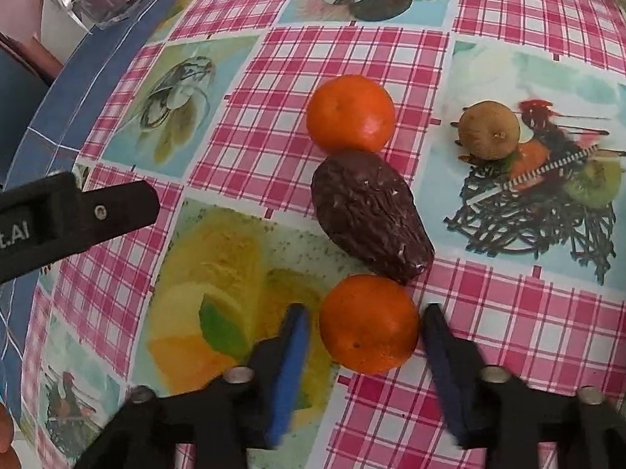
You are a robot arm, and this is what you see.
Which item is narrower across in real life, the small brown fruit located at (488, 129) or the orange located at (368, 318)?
the small brown fruit
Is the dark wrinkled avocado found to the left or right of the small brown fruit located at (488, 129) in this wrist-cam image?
left
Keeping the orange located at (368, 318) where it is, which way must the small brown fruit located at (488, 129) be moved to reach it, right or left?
left
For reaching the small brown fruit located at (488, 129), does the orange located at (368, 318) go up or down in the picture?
up
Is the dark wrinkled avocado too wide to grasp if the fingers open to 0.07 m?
nope
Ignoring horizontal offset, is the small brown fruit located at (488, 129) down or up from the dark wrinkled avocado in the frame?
up
